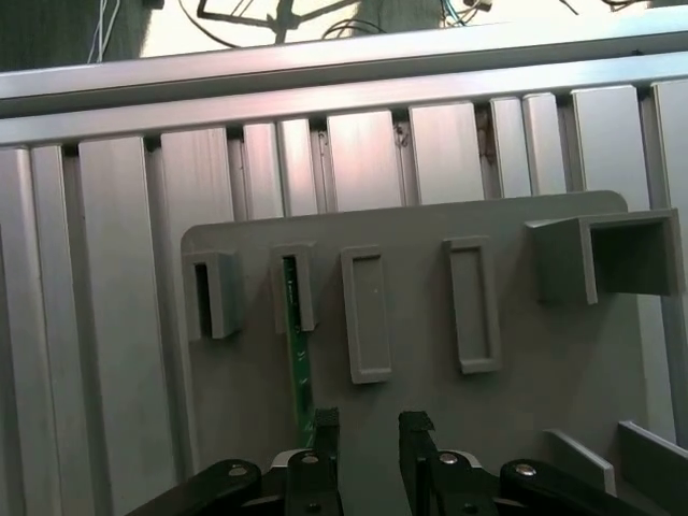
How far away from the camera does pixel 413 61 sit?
20.3 centimetres

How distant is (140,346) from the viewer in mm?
199

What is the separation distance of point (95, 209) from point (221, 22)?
103.3 centimetres

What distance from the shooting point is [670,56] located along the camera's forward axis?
0.670 feet

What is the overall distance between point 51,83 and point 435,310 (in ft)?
0.691

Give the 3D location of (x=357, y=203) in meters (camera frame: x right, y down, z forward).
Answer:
(0.007, -0.028, 0.201)

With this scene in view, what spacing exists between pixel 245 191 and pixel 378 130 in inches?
2.75

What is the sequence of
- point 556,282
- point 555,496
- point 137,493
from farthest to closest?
point 137,493 → point 556,282 → point 555,496

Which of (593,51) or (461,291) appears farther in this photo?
(593,51)

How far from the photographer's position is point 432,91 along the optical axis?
20.3cm

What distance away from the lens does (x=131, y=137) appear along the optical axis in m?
0.202

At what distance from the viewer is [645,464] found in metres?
0.177

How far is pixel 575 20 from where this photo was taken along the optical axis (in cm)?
20.4

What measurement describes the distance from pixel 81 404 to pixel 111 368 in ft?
0.074

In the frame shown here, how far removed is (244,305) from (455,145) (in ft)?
0.406

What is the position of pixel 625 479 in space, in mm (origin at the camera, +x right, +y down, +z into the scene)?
(126, 96, 188)

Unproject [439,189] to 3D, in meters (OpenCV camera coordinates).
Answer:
(0.046, -0.035, 0.201)

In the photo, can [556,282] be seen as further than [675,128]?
No

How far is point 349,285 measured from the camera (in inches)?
7.18

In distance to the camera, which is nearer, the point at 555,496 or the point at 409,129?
the point at 555,496

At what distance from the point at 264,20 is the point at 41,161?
1.007 meters

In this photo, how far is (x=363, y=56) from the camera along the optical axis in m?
0.202

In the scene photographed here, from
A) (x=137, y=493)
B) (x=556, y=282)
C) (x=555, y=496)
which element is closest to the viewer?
(x=555, y=496)
